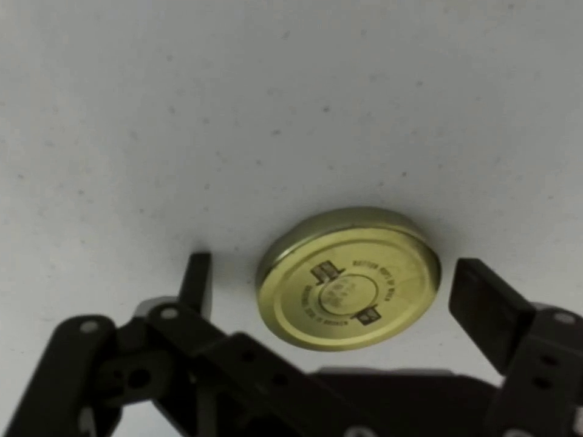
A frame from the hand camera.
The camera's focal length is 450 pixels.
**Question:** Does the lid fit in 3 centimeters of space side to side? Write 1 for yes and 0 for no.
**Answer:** 0

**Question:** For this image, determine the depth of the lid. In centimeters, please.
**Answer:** 15.5 centimeters

